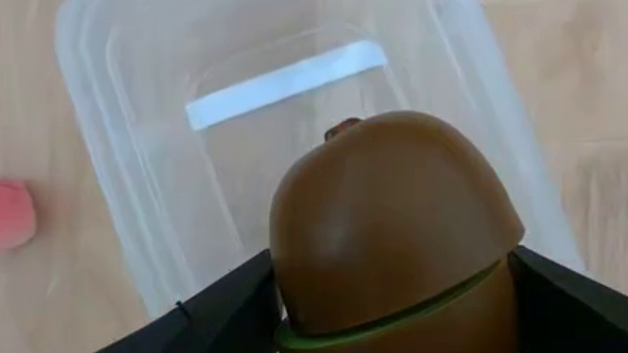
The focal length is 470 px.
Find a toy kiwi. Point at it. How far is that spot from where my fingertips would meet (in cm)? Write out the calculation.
Where the fingertips would meet: at (392, 266), depth ≈ 10.9 cm
Toy kiwi: at (395, 225), depth ≈ 8.3 cm
Forward = object depth - fingertip depth = 8.3 - 10.9 = -2.6 cm
Right of the fingertips ≈ -0.2 cm
Down from the fingertips ≈ -1.2 cm
Distance = √(forward² + right² + down²) = √((-2.6)² + (-0.2)² + (-1.2)²) = 2.9 cm
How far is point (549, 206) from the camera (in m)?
0.194
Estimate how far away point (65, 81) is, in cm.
18.5
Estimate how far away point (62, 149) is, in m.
0.183
